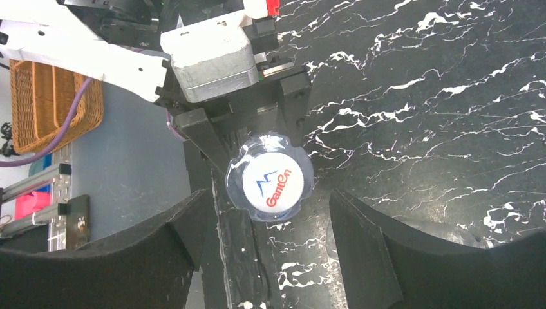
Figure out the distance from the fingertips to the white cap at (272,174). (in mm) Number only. 13
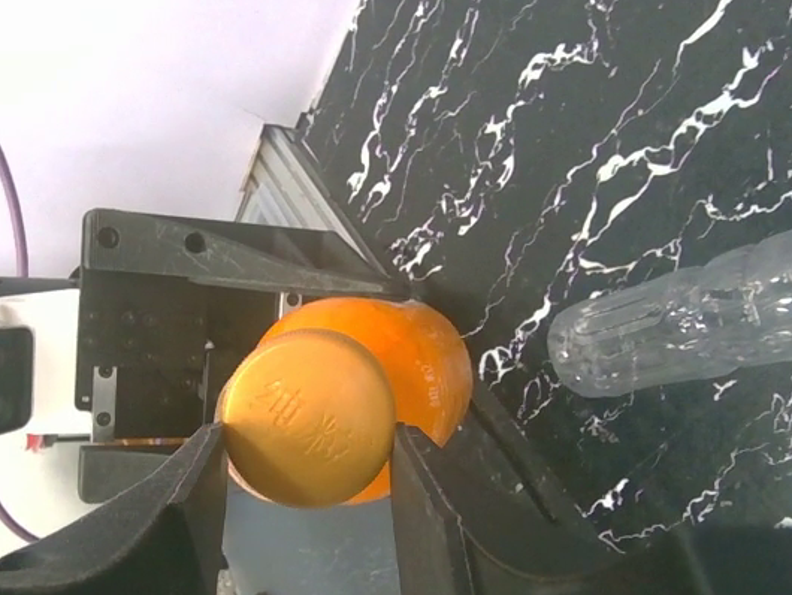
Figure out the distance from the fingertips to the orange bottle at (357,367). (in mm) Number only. 21
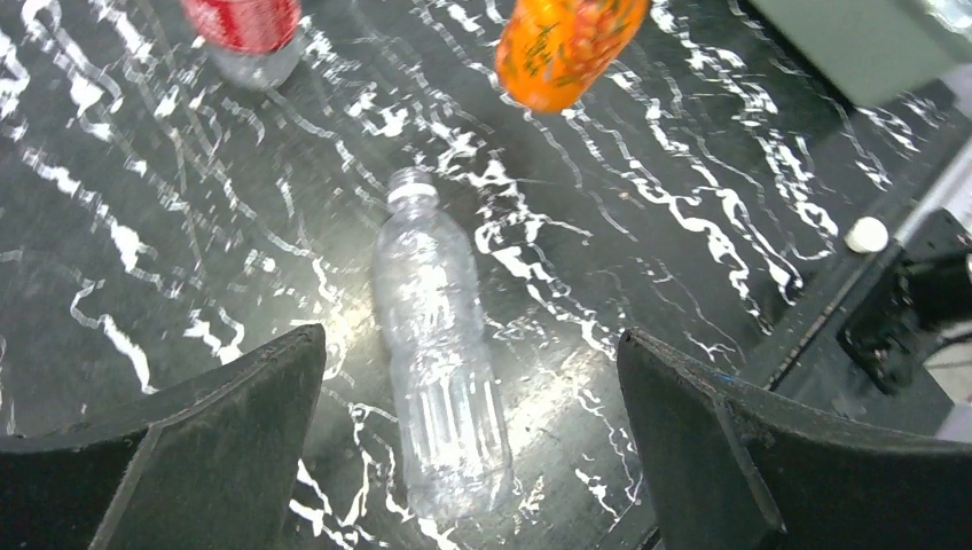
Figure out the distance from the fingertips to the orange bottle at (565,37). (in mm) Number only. 189
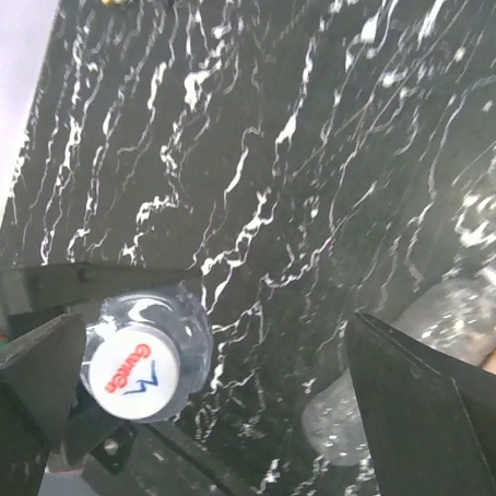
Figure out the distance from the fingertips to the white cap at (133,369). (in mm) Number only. 38
